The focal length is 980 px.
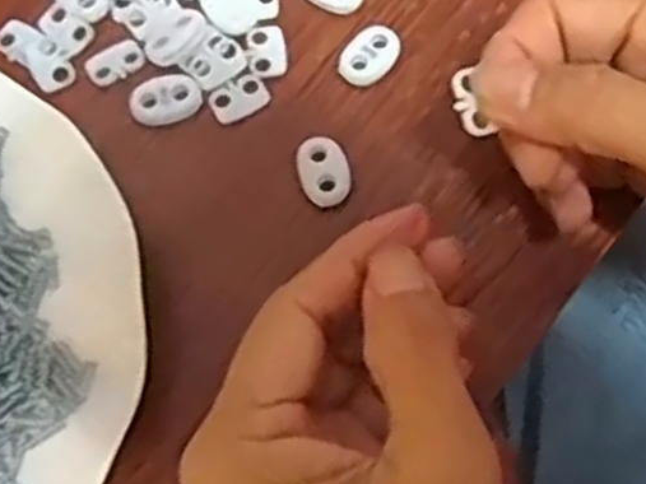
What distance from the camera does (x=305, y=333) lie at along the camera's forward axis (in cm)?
24.3

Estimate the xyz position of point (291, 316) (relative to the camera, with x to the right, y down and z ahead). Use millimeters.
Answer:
(-7, 18, 244)

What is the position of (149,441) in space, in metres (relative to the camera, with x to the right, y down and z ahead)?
(-0.049, 0.056, 0.292)

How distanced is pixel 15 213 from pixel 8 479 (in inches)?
2.98

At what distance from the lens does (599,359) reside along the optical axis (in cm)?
41.2

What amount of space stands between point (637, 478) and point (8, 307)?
262 millimetres

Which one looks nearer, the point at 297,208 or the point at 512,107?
the point at 512,107

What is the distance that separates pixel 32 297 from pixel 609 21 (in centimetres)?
18.3

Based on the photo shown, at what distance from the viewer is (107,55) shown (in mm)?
328

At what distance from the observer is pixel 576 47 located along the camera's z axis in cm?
27.3

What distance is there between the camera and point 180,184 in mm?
314

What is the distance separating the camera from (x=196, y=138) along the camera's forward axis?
0.319 m

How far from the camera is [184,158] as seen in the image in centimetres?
31.7

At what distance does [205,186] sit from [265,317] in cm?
8.1

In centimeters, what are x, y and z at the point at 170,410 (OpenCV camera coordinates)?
(-4.3, 4.8, 29.4)

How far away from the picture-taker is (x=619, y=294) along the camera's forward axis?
15.85 inches

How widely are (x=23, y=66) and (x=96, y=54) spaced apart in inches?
0.93

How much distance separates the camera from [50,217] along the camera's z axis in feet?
0.987

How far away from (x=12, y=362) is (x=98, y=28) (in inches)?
4.46
